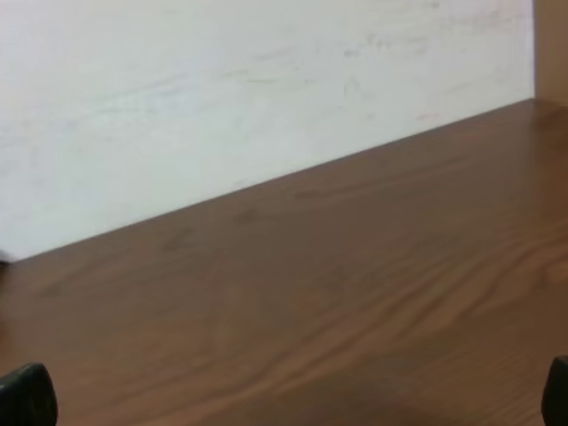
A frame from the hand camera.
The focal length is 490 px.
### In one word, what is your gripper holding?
Nothing

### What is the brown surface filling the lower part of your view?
A wood-grain surface

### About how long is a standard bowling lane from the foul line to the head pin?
About 18 metres (60 feet)

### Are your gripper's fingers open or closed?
They are open, spread wide apart.

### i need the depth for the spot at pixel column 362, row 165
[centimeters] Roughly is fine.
62 centimeters.

